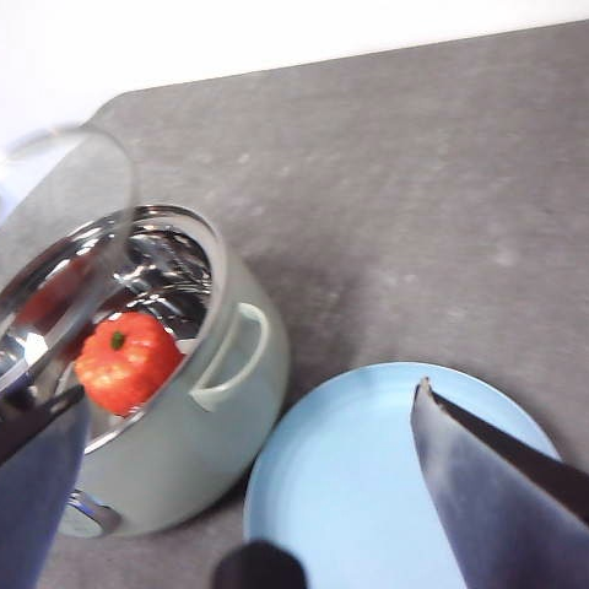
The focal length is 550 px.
What is the distance that the fingertips are from the pumpkin at 129,360 (inches)? Answer in JSON. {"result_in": 11.3}
